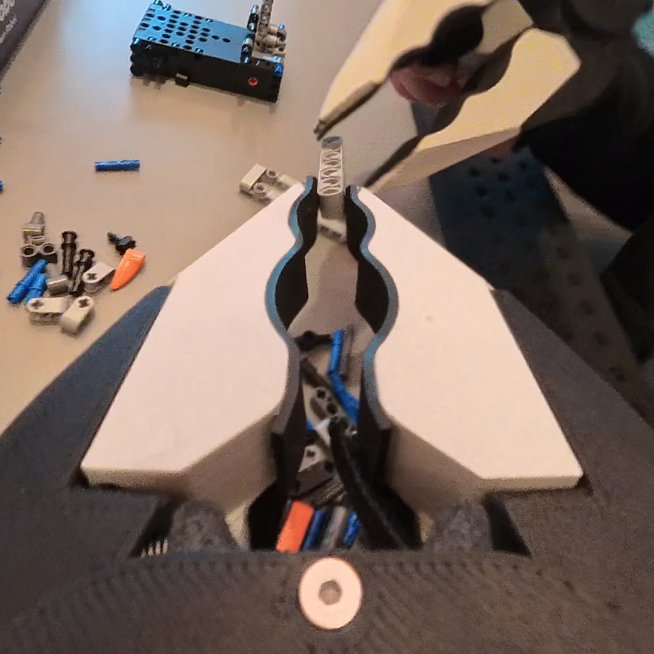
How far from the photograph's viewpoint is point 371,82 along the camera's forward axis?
159 millimetres

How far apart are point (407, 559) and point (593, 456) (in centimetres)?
3.0

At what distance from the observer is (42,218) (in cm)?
24.2

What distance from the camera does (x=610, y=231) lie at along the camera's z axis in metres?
0.38

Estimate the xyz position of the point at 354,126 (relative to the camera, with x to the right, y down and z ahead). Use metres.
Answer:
(0.022, -0.159, 0.371)

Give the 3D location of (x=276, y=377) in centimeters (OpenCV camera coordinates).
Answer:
(-0.8, 0.7, 7.9)

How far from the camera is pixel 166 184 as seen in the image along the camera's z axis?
0.932ft

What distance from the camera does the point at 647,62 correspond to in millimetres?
283

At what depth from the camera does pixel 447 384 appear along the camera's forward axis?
7.8 cm

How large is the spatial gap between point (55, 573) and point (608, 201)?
390mm

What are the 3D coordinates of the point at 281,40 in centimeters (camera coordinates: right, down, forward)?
(-3.5, -22.3, 35.7)

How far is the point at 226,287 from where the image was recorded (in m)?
0.10

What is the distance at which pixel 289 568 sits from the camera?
56mm

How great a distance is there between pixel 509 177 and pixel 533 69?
18.0 cm

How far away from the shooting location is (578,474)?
0.07 m
